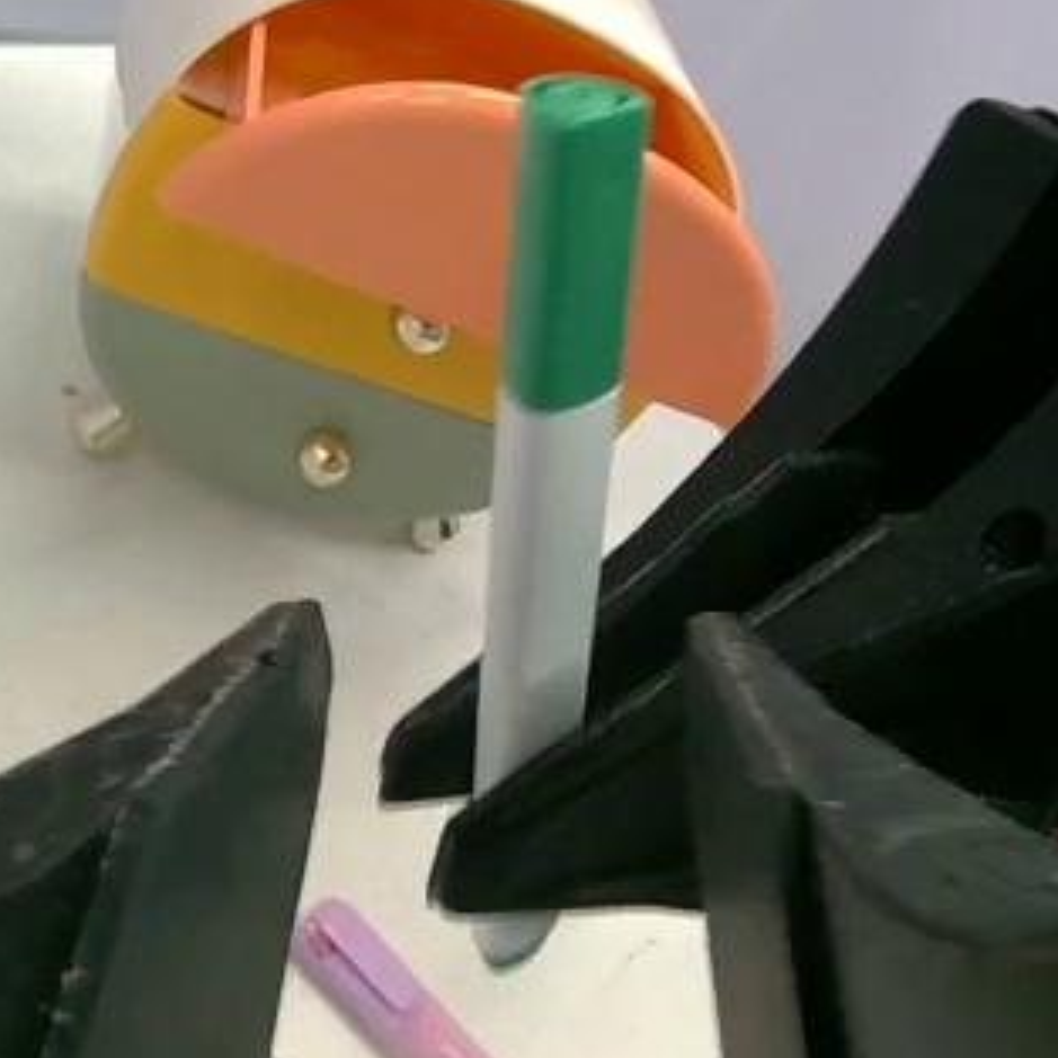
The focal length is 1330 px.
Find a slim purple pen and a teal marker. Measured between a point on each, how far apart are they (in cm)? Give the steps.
Slim purple pen: at (339, 951), depth: about 44.3 cm
Teal marker: at (586, 123), depth: about 11.9 cm
Gap across the image: about 20.1 cm
Depth gap = 44.3 - 11.9 = 32.4 cm
Straight-line distance = sqrt(gap across the image^2 + depth gap^2) = sqrt(20.1^2 + 32.4^2) = 38.1 cm
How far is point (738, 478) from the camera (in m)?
0.176
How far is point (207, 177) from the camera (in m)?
0.376
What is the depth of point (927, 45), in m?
0.768
